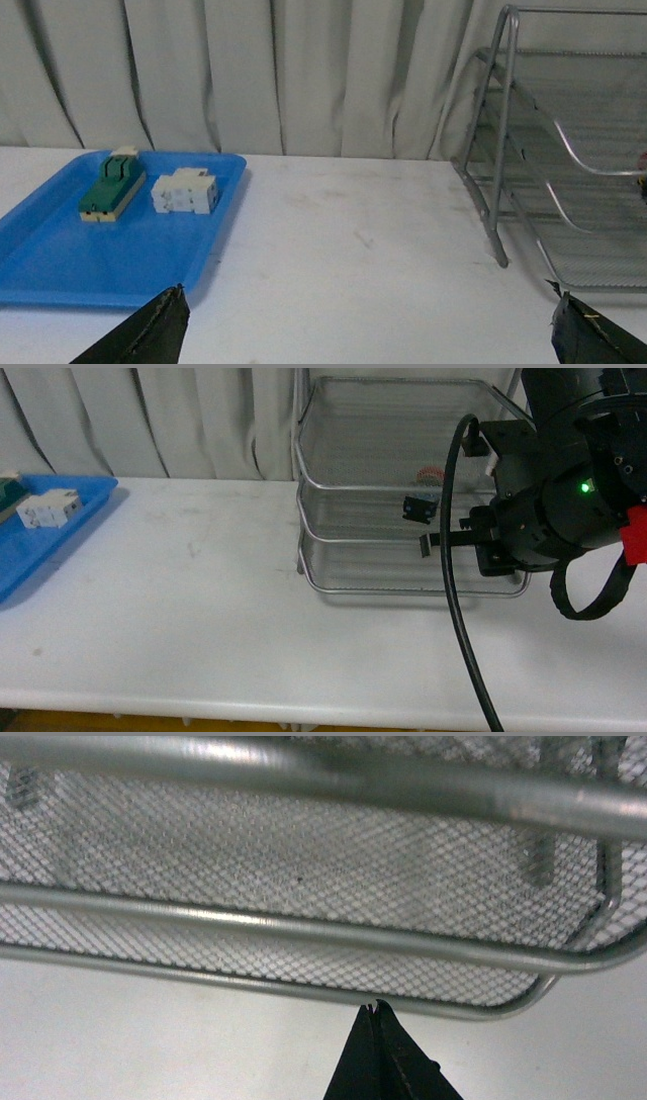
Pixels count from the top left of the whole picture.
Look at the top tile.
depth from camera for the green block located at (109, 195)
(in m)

0.594 metres

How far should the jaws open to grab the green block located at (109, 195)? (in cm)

5.4 centimetres

